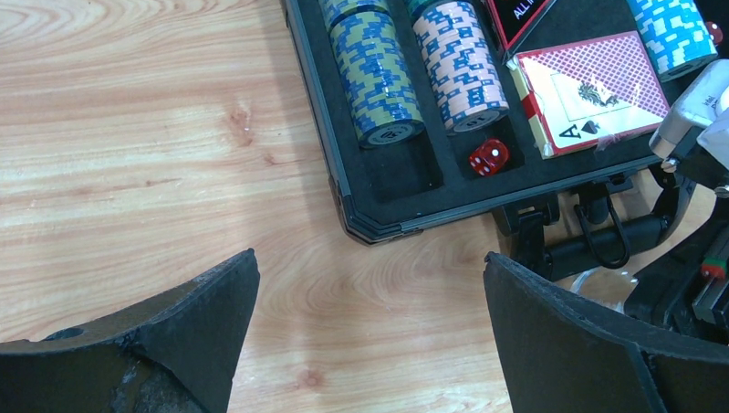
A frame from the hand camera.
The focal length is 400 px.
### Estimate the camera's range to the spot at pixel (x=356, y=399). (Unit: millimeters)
237

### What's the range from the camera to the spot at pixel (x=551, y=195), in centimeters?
22.7

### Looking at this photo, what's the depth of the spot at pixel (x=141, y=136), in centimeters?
25.7

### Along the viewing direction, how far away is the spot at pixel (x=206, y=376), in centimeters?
10.3

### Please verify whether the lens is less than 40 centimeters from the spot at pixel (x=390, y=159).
yep

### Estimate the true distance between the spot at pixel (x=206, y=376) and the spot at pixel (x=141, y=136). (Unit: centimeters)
20.5

